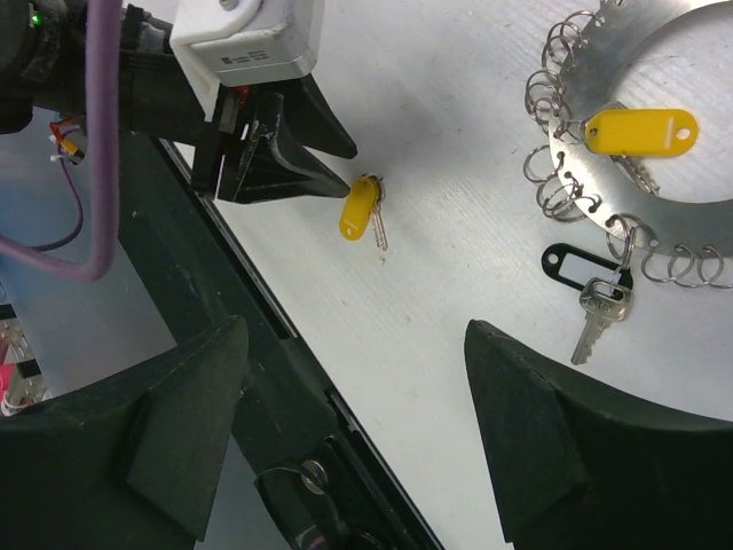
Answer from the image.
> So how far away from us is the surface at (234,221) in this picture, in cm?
41.6 cm
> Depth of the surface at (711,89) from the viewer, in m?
0.209 m
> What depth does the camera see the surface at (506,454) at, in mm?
108 mm
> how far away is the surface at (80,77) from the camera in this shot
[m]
0.199 m
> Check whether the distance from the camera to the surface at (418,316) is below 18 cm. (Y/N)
N
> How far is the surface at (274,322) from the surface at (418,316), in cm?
15.1 cm
